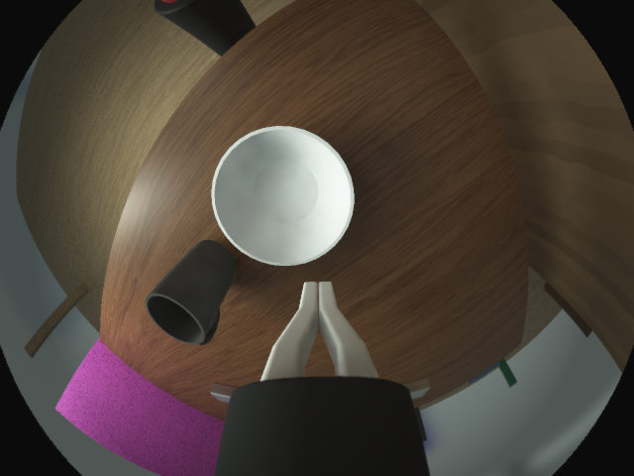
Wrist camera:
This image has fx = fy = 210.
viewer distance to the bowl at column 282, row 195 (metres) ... 0.20
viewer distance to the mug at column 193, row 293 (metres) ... 0.15
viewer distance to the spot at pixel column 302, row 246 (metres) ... 0.20
